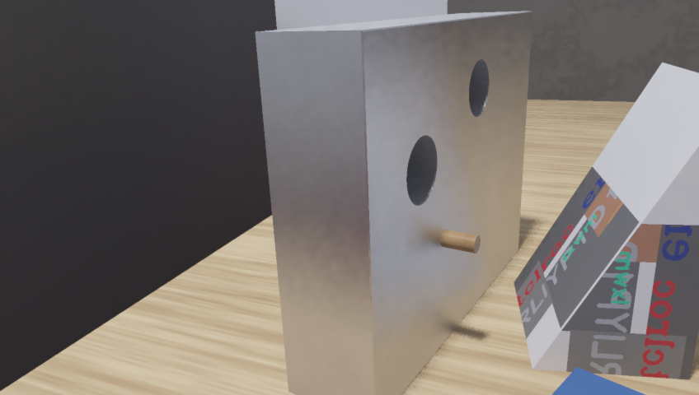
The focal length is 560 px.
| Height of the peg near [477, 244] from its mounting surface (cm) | 1.5 |
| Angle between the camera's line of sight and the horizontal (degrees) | 19 |
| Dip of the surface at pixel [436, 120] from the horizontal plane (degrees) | 90 |
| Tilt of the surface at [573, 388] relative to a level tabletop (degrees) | 0 |
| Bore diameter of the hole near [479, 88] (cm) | 2.6 |
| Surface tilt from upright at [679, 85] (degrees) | 27 |
